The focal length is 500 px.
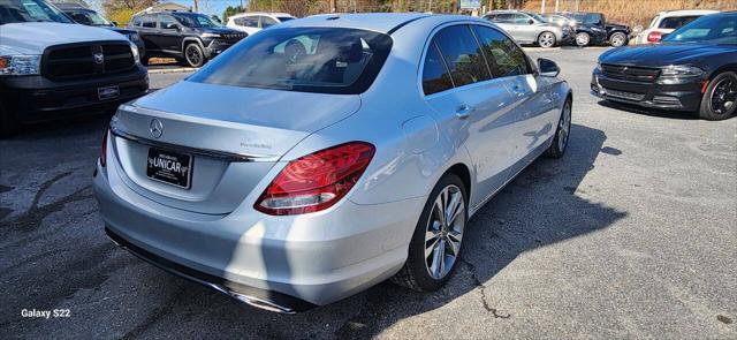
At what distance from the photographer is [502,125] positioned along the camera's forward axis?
139 inches

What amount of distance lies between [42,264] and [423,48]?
2.73 metres

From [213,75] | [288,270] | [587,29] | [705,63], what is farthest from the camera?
[587,29]

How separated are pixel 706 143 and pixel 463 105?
16.3 feet

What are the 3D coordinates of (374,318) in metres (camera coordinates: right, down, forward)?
(0.03, 0.79, 2.64)

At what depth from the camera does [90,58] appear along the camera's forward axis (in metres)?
6.01

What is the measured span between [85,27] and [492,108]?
19.4ft

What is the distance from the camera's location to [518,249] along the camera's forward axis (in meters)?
3.43

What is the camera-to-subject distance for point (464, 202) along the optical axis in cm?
306

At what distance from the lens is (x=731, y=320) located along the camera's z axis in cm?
263

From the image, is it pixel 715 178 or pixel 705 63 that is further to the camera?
pixel 705 63

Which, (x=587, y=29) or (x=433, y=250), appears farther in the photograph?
(x=587, y=29)

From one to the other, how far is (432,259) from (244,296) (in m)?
1.09

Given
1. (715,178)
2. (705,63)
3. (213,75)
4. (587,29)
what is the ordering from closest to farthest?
(213,75)
(715,178)
(705,63)
(587,29)

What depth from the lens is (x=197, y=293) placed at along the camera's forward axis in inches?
112

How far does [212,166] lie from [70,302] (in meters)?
1.35

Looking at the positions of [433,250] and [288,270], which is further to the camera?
[433,250]

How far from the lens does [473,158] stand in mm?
3074

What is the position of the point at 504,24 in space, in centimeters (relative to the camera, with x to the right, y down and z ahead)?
(621, -660, 2270)

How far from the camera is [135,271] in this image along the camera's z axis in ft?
10.1

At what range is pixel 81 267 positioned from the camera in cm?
311

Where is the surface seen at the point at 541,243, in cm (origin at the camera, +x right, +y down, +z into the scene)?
(122, 52, 351)

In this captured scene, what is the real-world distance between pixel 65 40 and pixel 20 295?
13.3 ft
